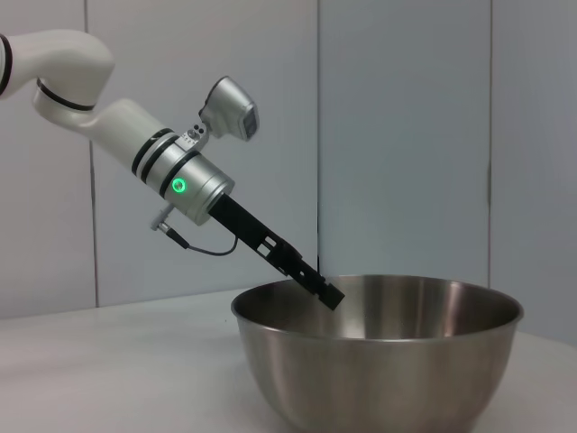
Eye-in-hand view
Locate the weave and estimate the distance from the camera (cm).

Weave not visible.

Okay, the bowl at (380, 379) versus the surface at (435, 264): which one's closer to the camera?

The bowl at (380, 379).

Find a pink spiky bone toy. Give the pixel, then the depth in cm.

No pink spiky bone toy visible.

